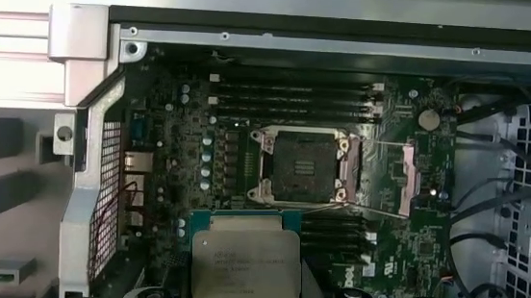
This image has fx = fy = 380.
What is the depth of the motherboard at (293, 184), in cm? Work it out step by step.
True span: about 30.2 cm
Edges: (125, 173), (449, 195)
Span in pixels = sqrt((449 - 125)^2 + (195 - 173)^2) = 325 px
Depth = focal length * true span / span in pixels = 380 * 30.2 / 325 = 35.3 cm
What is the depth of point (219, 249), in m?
0.151
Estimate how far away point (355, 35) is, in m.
0.208
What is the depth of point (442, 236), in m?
0.362
